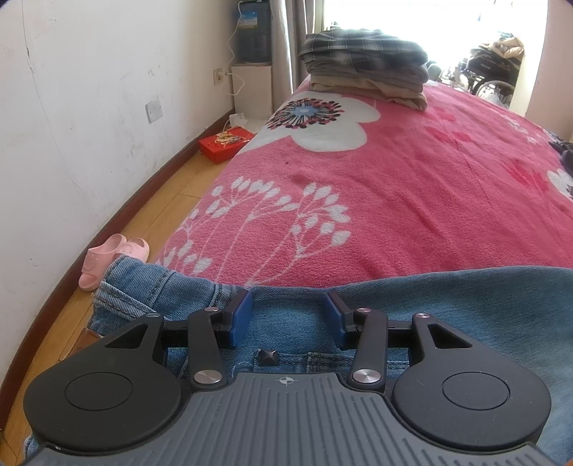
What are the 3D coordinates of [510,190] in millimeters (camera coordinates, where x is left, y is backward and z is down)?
(-305, -270, -64)

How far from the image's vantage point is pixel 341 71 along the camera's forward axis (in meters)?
0.430

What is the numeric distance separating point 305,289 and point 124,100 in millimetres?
983

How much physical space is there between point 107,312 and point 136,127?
0.995 meters

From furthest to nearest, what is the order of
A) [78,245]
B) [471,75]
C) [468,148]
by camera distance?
[471,75] > [78,245] > [468,148]

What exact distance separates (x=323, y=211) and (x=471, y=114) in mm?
531

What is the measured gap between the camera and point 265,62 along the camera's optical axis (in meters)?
1.259

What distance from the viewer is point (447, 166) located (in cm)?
29.2

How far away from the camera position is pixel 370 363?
0.070 meters

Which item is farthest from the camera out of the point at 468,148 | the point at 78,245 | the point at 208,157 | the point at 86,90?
the point at 208,157

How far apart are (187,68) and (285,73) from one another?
55.4 cm

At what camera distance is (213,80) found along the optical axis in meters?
1.201

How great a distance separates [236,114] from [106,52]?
88.0 centimetres

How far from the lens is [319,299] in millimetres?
162

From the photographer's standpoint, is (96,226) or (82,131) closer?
(82,131)

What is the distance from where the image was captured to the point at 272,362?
0.427ft

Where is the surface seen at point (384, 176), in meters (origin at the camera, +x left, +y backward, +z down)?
(-0.102, -0.268, -0.064)

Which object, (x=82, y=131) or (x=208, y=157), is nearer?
(x=82, y=131)

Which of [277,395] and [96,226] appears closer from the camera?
[277,395]

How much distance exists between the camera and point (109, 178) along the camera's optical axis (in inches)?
31.62

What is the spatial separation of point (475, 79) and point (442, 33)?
19.52 inches

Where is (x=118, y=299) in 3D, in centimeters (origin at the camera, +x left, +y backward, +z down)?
(9.4, -12.5, 3.4)

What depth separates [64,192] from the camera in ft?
2.051
